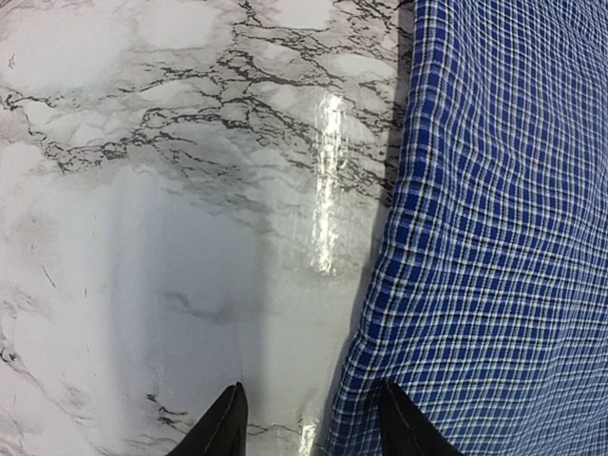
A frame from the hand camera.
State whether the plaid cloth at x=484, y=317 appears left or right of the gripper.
Right.
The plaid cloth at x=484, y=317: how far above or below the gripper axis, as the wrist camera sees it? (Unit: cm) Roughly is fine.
2 centimeters up.
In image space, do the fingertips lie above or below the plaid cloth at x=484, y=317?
Below.
